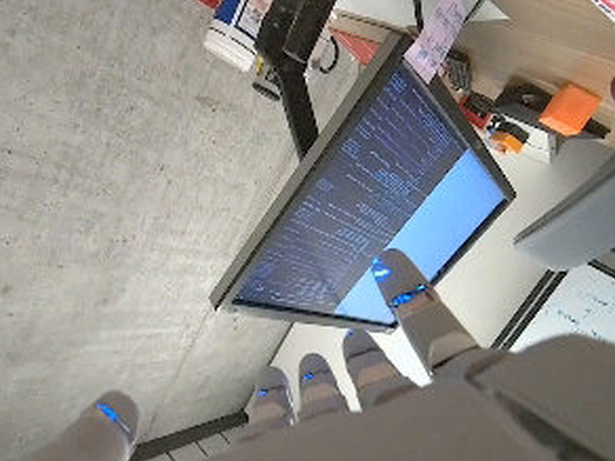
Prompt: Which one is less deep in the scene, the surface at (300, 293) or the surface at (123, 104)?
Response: The nearer one is the surface at (300, 293).

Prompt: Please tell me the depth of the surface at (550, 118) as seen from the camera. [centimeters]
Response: It's 91.2 centimeters away.

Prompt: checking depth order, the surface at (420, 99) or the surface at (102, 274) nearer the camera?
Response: Looks like the surface at (420, 99).

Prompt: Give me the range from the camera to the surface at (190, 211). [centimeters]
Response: Close to 141.5 centimeters.

